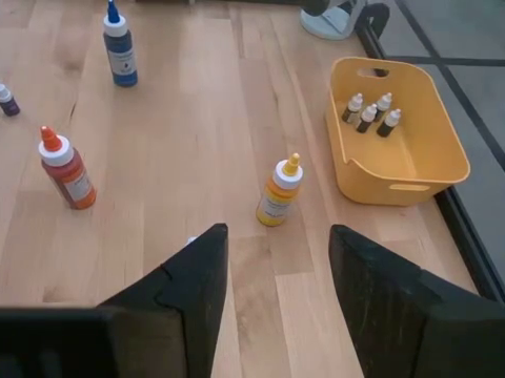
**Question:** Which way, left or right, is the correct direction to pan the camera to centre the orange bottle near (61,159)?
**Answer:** left

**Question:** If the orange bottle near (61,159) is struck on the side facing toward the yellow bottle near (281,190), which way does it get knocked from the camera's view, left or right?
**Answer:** left

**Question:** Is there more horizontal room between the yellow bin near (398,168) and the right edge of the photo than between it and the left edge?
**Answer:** no

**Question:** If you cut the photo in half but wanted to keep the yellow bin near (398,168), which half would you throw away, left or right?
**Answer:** left

